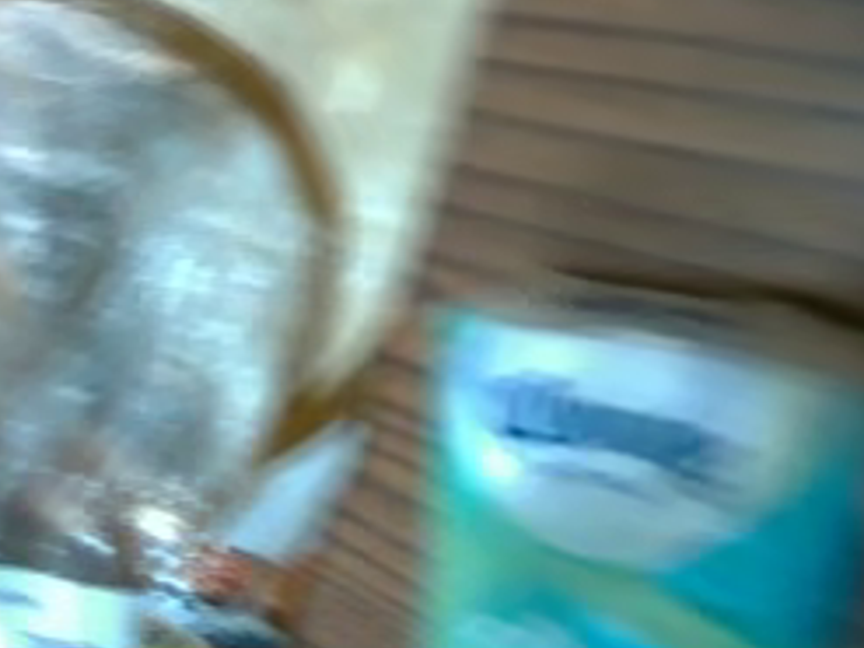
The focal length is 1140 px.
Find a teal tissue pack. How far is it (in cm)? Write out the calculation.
Position in the image: (666, 446)
Edge pixels: (429, 565), (858, 600)
Size in the image = √((858 − 429)² + (600 − 565)²) = 430 px
Actual size ≈ 5.2 cm
Depth = focal length × actual size ÷ size in the image = 1140 × 5.2 ÷ 430 = 13.8 cm
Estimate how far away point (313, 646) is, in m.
0.201
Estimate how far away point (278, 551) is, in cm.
18.7
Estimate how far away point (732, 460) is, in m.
0.124
